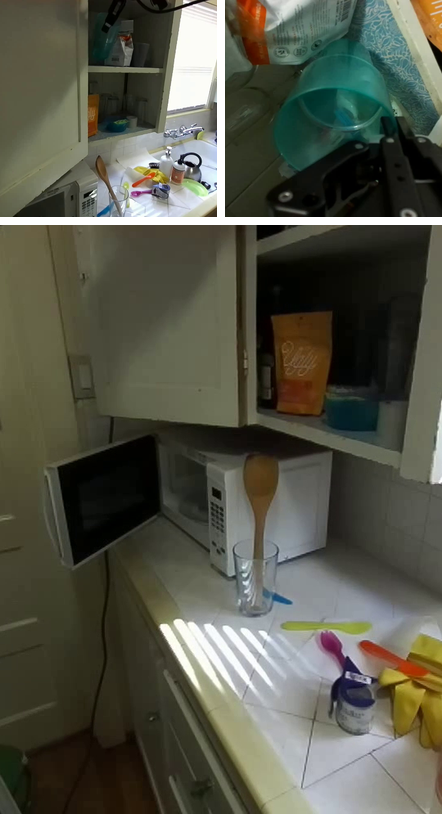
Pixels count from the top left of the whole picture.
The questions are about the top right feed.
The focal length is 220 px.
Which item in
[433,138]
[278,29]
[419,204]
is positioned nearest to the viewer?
[419,204]

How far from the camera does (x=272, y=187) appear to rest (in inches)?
17.51

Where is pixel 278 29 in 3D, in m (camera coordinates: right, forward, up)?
(-0.047, 0.196, 0.069)

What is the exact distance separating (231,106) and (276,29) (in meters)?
0.252

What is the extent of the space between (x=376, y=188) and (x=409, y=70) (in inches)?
8.06

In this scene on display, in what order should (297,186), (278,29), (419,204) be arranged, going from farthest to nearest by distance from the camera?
1. (278,29)
2. (297,186)
3. (419,204)

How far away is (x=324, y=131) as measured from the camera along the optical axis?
0.209m

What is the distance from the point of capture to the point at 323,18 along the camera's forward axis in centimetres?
22.1

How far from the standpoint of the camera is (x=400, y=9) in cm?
22.3

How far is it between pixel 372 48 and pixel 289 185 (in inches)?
9.02

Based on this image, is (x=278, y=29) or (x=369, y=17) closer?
(x=278, y=29)

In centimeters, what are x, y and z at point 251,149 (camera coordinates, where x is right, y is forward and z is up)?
(-15.0, 42.4, -7.6)

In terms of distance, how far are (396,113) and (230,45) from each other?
221mm

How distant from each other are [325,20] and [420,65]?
0.117 metres

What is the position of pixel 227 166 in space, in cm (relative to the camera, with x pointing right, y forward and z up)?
(-18.5, 40.6, -10.1)

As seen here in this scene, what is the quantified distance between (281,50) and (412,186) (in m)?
0.185

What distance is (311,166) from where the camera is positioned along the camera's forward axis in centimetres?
10.4

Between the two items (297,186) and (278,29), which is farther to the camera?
(278,29)

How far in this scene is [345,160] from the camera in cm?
10.7

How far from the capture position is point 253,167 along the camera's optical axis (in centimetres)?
42.7

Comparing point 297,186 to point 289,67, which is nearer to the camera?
point 297,186

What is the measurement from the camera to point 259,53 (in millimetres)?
220

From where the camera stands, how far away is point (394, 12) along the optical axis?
0.747 ft
